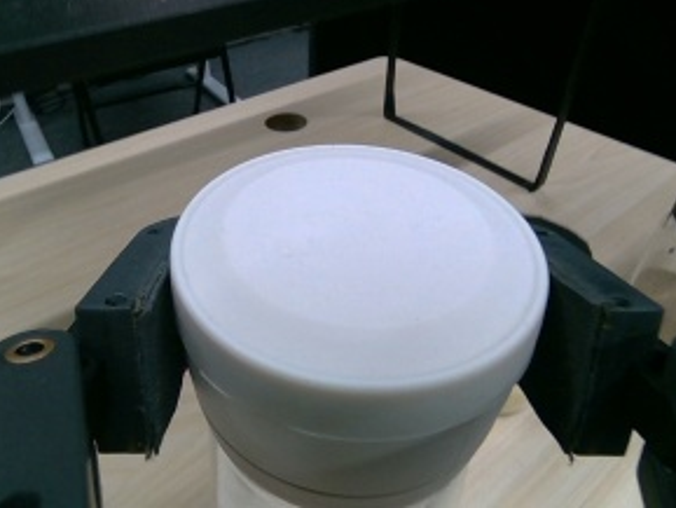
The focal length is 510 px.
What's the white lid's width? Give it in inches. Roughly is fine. Edge to edge, the white lid spans 2 inches.
